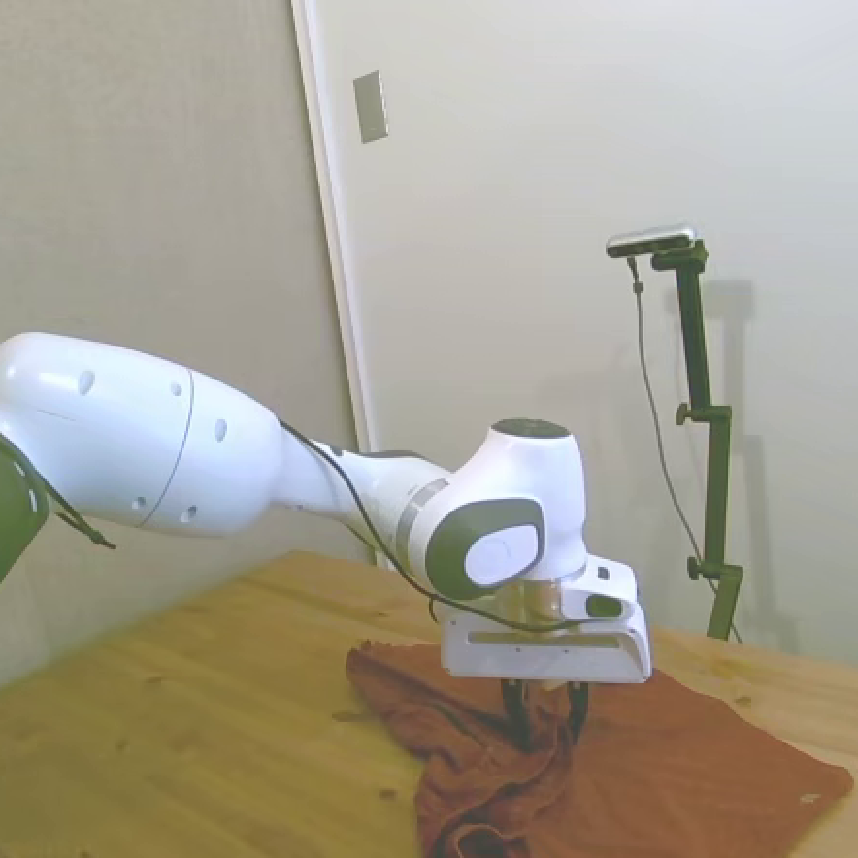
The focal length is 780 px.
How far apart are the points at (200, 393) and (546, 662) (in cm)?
42.5
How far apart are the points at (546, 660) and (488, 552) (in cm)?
17.9
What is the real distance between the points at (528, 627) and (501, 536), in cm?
13.8
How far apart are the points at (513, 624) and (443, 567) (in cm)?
15.4
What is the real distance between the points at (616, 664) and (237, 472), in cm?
41.3
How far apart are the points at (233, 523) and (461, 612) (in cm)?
29.4
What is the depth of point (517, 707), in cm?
76.3
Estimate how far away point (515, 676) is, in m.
0.750
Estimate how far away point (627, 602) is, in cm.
67.2
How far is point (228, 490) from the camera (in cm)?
48.6
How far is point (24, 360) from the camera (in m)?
0.433
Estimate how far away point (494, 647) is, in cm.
73.6
